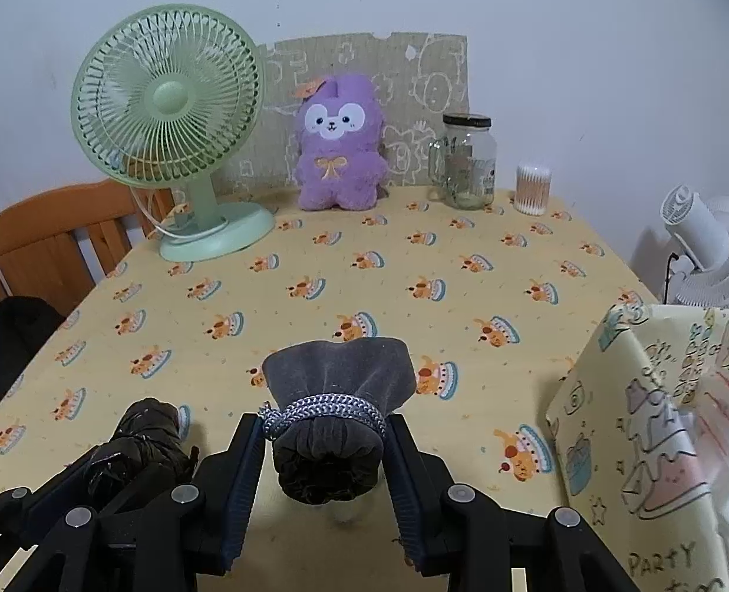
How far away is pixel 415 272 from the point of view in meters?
0.374

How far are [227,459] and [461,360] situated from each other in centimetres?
21.0

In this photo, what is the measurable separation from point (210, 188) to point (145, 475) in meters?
0.442

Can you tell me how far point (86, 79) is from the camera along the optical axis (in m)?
0.242

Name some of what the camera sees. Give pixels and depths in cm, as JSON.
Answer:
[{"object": "pouch", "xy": [340, 382], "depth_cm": 11.3}]

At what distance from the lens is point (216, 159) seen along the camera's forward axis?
0.380 m

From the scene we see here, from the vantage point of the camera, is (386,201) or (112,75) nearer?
(112,75)

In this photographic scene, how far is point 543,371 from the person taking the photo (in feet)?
0.814

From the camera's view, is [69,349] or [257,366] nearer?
[257,366]

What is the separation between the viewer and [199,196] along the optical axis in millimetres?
453

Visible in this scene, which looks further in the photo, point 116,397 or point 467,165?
point 467,165

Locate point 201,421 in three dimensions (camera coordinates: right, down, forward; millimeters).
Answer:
(-112, 86, 221)

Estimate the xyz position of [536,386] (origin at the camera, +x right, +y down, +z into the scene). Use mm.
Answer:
(126, 62, 237)

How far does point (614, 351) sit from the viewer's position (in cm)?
13.5

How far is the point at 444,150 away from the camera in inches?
19.53

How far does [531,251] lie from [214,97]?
400 mm

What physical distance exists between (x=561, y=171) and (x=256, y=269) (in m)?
0.583

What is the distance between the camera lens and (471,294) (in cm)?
33.8
